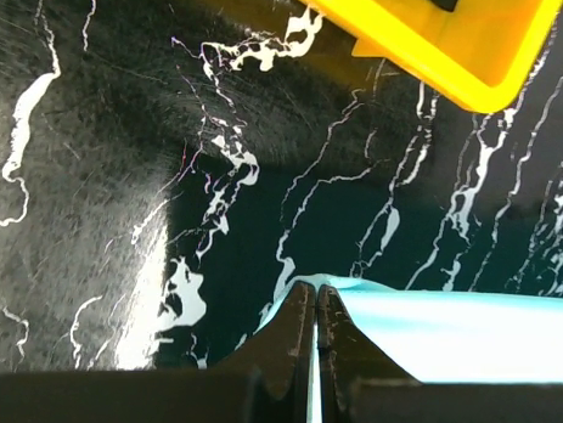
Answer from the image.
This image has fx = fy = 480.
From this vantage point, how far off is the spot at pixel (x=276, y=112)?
0.244 metres
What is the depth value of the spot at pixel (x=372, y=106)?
0.263 metres
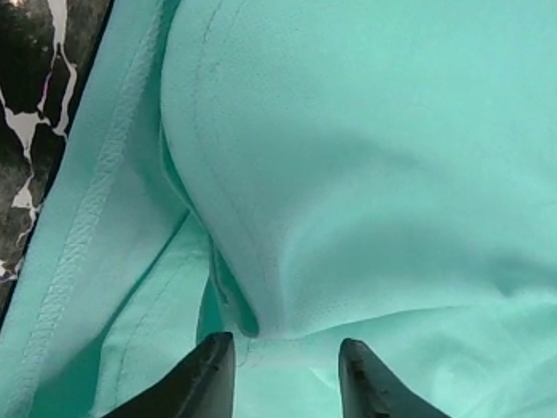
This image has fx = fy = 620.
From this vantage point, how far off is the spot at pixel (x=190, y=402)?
0.095 metres
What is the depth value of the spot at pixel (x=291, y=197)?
0.209 metres
